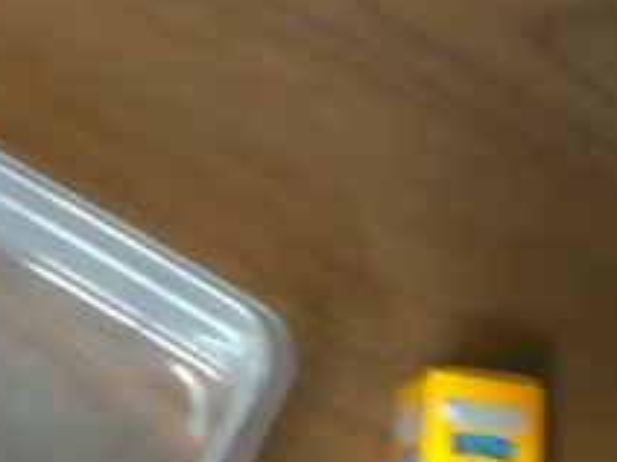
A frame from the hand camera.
Of the point at column 489, row 138 and the point at column 45, row 457, the shallower in depth is the point at column 45, row 457.
As the crow flies, the point at column 261, row 217 to the point at column 317, row 97 is 64 mm.
The distance between the lens and the point at column 270, row 135 is 428 mm.
Taking depth into account, the point at column 59, row 445 and the point at column 273, row 437 are 87 mm apart.
distance from the point at column 270, row 135 to the point at column 489, row 138 is roughly 100 mm
In this image, the depth of the point at column 59, row 445 is roughly 375 mm.
The point at column 261, row 217 is at a depth of 416 mm.
